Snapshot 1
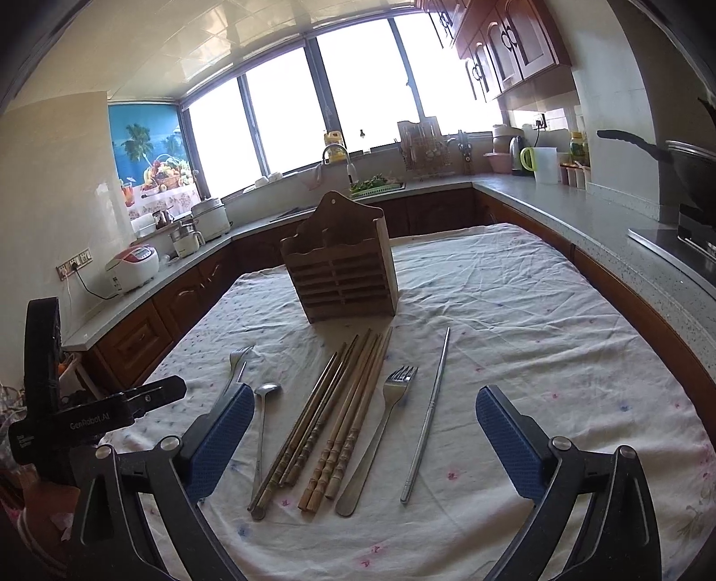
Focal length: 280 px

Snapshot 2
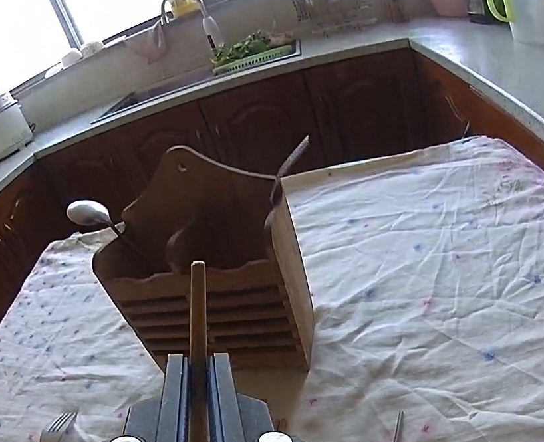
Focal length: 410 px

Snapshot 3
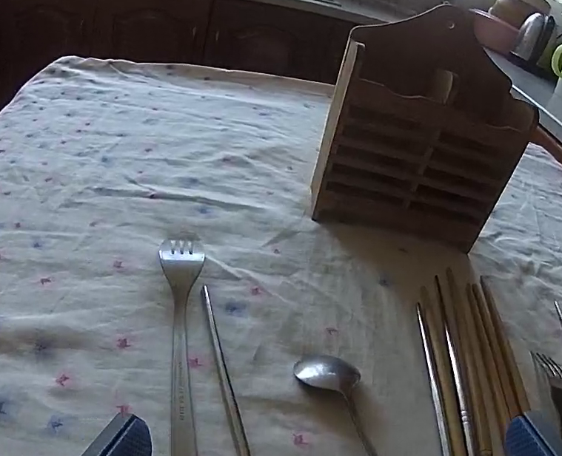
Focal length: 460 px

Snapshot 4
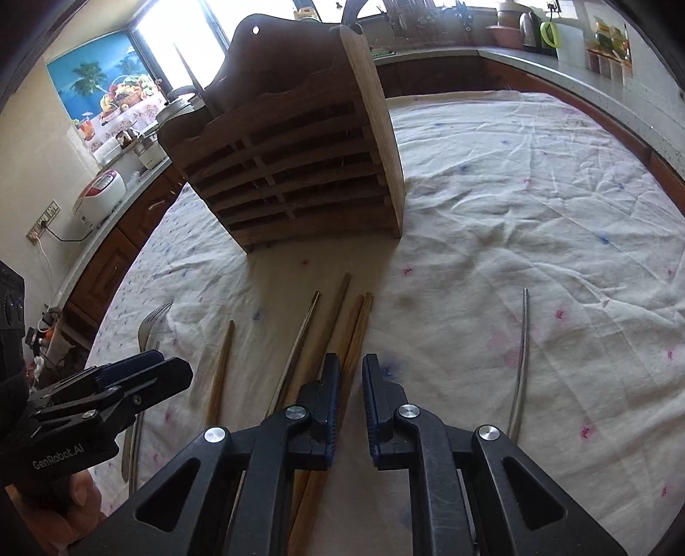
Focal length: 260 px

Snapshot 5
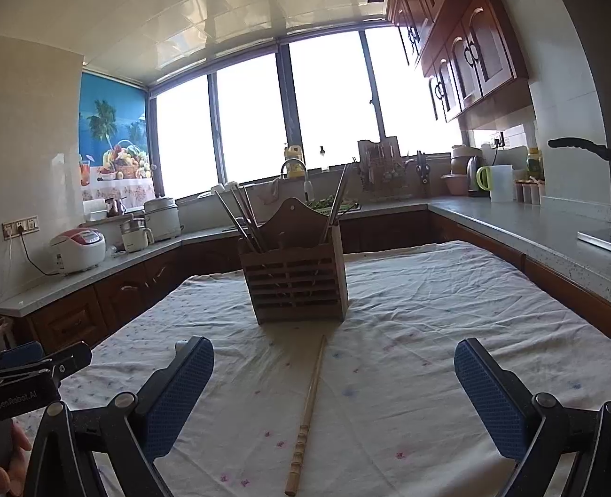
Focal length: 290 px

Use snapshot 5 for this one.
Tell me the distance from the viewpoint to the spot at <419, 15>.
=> 1.078 m.
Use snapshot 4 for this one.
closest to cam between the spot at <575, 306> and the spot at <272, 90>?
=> The spot at <575, 306> is closer to the camera.
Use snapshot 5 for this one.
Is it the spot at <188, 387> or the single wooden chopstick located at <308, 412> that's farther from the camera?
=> It would be the single wooden chopstick located at <308, 412>.
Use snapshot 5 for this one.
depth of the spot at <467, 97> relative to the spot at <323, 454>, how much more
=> The gap is 0.899 m.
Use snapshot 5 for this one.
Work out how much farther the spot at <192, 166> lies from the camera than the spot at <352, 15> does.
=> Close to 0.633 m.
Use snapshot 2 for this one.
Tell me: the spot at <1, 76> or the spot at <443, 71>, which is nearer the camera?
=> Should be the spot at <443, 71>.
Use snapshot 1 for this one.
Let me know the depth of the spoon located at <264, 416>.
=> 0.273 m.
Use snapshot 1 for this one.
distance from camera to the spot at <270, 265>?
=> That's 1.594 m.
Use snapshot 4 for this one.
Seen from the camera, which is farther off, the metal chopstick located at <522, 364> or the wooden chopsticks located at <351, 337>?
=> Looks like the wooden chopsticks.
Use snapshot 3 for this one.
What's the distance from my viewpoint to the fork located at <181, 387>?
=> 0.208 m from the camera.
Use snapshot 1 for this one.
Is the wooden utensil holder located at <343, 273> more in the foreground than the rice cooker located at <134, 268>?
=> yes
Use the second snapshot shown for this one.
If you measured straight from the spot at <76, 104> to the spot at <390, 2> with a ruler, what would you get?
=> Just about 1.545 m.
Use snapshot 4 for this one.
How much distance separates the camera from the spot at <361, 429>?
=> The spot at <361, 429> sits about 0.110 m away.
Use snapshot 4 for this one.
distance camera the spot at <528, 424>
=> 0.084 m or so.
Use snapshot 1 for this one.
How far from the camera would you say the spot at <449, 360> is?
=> Roughly 0.285 m from the viewpoint.
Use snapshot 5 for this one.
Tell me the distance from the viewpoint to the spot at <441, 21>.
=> About 0.918 m from the camera.
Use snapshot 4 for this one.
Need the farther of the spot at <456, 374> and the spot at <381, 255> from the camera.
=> The more distant is the spot at <381, 255>.
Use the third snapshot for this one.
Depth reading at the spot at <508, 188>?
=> Its depth is about 0.509 m.
